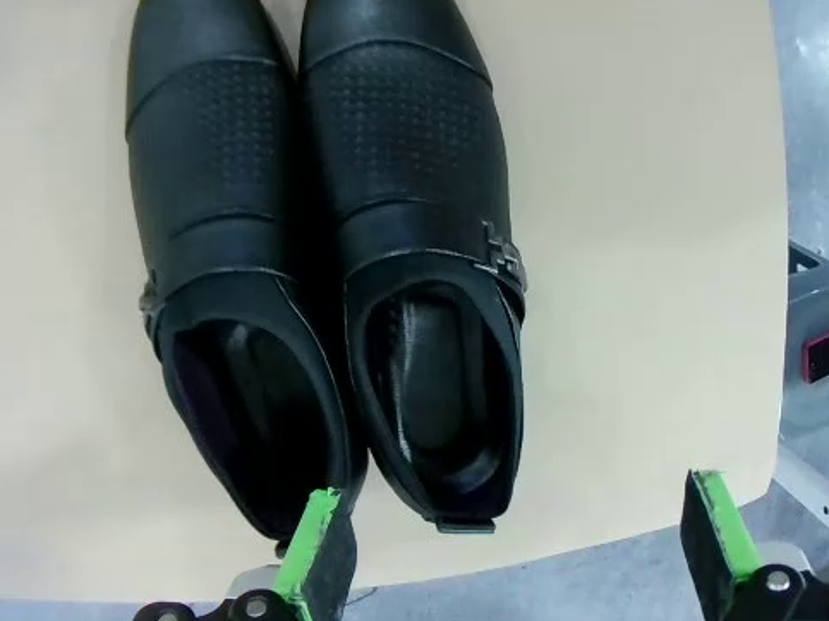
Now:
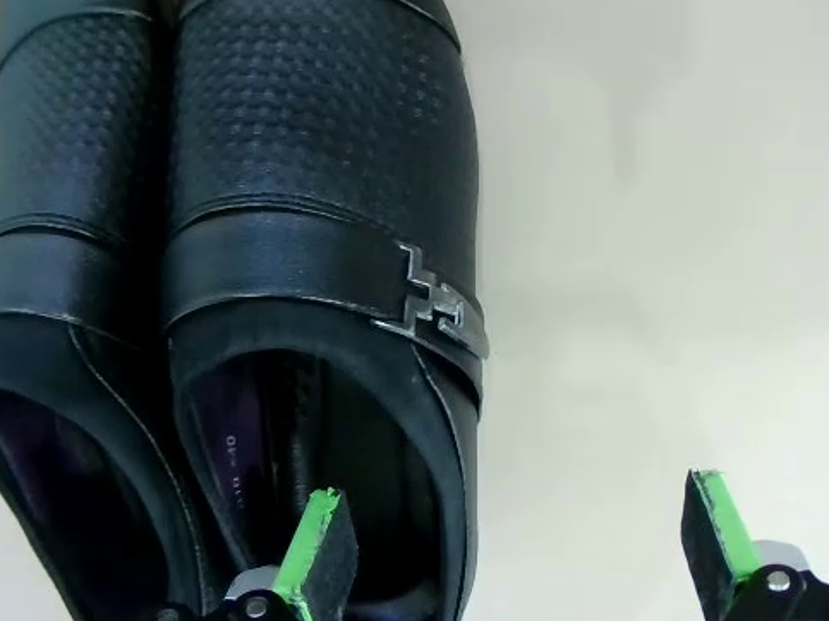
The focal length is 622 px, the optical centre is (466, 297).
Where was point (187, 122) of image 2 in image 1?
[332, 144]
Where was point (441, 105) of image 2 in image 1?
[487, 129]
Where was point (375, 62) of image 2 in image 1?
[450, 106]
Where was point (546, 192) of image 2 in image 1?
[546, 184]
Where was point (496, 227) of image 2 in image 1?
[513, 209]
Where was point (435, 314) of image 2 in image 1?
[505, 261]
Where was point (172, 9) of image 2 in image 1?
[291, 57]
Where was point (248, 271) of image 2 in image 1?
[402, 237]
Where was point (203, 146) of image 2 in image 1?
[349, 161]
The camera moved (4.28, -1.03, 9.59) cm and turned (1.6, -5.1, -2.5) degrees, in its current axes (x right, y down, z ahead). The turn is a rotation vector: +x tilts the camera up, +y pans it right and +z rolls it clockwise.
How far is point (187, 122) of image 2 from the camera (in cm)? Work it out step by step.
In image 1: (332, 144)
Lens distortion: too large to triangulate
Depth by eye ~ 14.5 cm
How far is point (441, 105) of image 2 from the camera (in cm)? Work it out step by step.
In image 1: (487, 129)
Lens distortion: small
Corrected for the turn = (487, 129) rotated by (-1.6, 5.1, 2.5) degrees = (549, 149)
Parallax in x = 549 - 441 = 108 px
Pixels from centre = 549 - 466 = 83 px
Depth = (focal length * move right - pixels from centre * move ahead) / parallax = (622 * 4.28 - 83 * 9.59) / 108 = (2662.16 - 795.97) / 108 = 1866.19 / 108 = 17.3 cm
